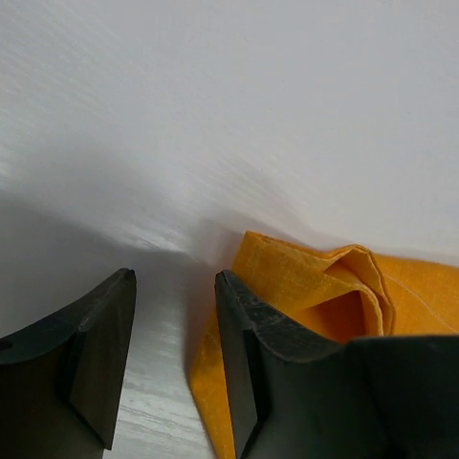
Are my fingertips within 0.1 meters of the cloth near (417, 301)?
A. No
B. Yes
A.
